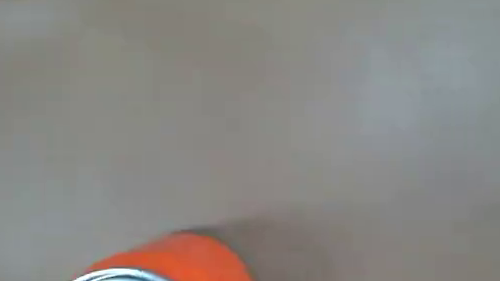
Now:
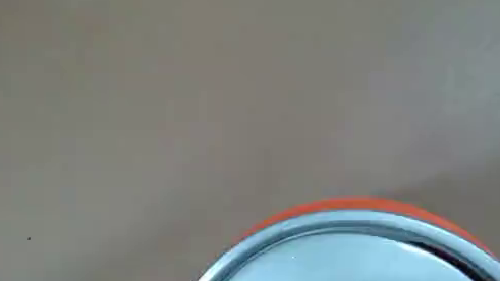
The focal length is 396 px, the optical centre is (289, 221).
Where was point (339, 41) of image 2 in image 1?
[200, 117]
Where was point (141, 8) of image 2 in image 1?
[58, 69]
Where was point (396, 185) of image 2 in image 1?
[230, 219]
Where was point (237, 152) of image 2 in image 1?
[125, 185]
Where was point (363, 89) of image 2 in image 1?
[213, 152]
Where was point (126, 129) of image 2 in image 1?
[43, 158]
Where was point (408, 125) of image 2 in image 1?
[240, 181]
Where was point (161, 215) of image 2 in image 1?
[67, 223]
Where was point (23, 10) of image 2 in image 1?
out of view
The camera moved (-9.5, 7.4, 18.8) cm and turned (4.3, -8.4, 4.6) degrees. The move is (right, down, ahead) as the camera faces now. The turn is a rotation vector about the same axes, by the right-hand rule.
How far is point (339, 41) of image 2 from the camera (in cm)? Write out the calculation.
Same point in image 1: (200, 117)
Lens distortion: small
With the camera's turn undone = (200, 117) rotated by (-4.3, 8.4, -4.6) degrees = (254, 155)
Disparity in y = 155 - 41 = 114 px
Pixels from centre = 155 - 221 = -66 px
Depth = (focal length × move down - pixels from centre × move ahead) / disparity = (396 × 7.4 - (-66) × 18.8) / 114 = (2930.4 - (-1240.8)) / 114 = 4171.2 / 114 = 36.6 cm
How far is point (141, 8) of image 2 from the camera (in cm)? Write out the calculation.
Same point in image 1: (58, 69)
Lens distortion: small
With the camera's turn undone = (58, 69) rotated by (-4.3, 8.4, -4.6) degrees = (125, 126)
Disparity in y = 126 - 8 = 118 px
Pixels from centre = 126 - 221 = -95 px
Depth = (focal length × move down - pixels from centre × move ahead) / disparity = (396 × 7.4 - (-95) × 18.8) / 118 = (2930.4 - (-1786)) / 118 = 4716.4 / 118 = 40.0 cm
